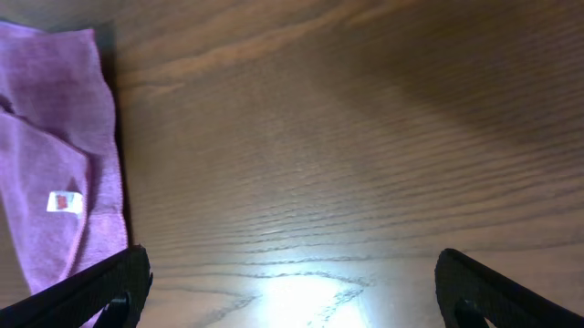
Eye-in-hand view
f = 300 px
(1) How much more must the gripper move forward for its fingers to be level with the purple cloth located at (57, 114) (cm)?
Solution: 20.9 centimetres forward.
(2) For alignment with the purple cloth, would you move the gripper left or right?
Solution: Looks like left.
